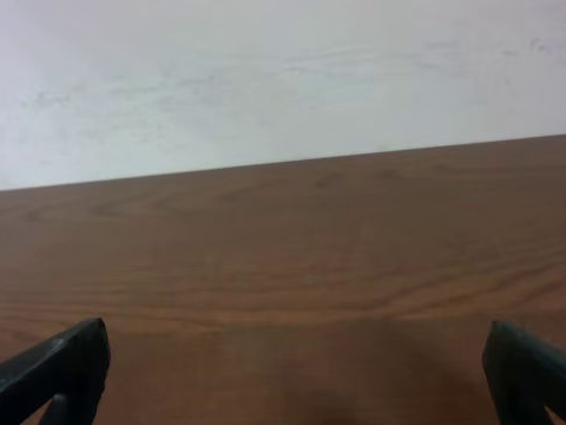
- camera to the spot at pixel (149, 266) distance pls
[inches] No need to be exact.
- Approximately 17in
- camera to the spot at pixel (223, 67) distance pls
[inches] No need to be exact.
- Approximately 22in
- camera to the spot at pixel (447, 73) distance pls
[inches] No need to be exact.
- Approximately 21in
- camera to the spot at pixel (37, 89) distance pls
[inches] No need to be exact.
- Approximately 23in
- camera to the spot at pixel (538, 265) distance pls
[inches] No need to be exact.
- Approximately 13in
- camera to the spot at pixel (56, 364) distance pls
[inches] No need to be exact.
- Approximately 3in
